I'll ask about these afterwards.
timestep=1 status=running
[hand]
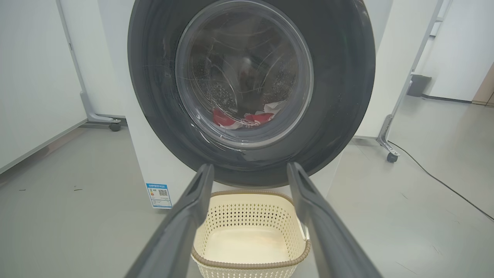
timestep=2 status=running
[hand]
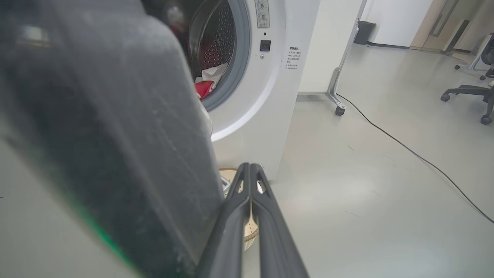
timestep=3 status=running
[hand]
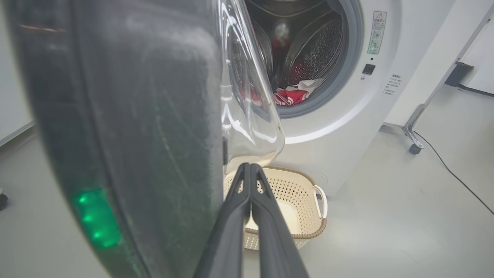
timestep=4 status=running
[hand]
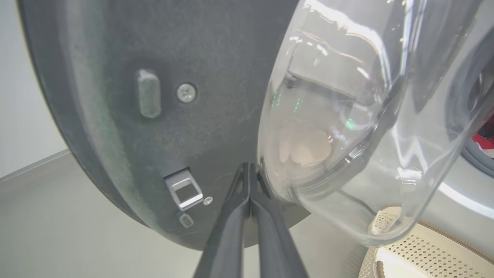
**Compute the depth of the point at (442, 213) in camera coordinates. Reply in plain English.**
38.3 cm from the camera.

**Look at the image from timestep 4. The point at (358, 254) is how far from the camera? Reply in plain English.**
45.1 cm.

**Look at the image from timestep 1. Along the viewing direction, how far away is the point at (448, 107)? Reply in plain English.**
Approximately 214.3 cm.

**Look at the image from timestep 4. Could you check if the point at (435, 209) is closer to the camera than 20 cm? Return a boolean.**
false

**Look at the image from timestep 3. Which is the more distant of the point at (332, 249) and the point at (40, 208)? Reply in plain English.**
It's the point at (332, 249).

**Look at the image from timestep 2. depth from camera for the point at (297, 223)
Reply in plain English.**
It's 59.4 cm away.

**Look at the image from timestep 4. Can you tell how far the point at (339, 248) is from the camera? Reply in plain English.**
Approximately 45.4 cm.

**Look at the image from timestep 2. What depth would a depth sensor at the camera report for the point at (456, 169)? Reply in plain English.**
Looks like 84.1 cm.

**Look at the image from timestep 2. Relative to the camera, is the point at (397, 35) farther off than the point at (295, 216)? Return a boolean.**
true

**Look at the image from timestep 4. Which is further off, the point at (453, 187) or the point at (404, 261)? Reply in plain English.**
The point at (404, 261) is more distant.

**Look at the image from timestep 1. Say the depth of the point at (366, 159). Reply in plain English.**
About 104.7 cm from the camera.

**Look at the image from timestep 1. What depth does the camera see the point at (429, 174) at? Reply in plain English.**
Somewhere near 96.1 cm.

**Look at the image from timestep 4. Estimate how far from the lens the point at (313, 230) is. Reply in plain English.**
Depth: 47.7 cm.

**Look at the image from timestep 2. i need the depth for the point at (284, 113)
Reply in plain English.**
I'd estimate 45.6 cm.

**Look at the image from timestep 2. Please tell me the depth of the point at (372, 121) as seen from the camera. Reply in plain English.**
Its depth is about 108.1 cm.

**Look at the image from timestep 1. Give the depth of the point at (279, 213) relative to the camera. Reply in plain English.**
51.7 cm, roughly.

